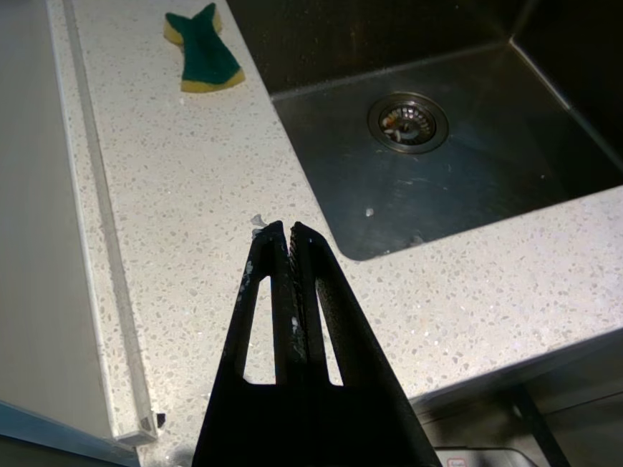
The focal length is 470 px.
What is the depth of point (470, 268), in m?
0.322
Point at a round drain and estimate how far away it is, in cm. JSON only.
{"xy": [407, 121], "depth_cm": 68.3}
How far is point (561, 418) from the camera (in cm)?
92.7
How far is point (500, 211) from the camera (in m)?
0.603
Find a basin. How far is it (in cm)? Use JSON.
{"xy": [467, 109], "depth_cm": 69.0}
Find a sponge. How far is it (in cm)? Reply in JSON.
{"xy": [213, 71], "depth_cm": 40.1}
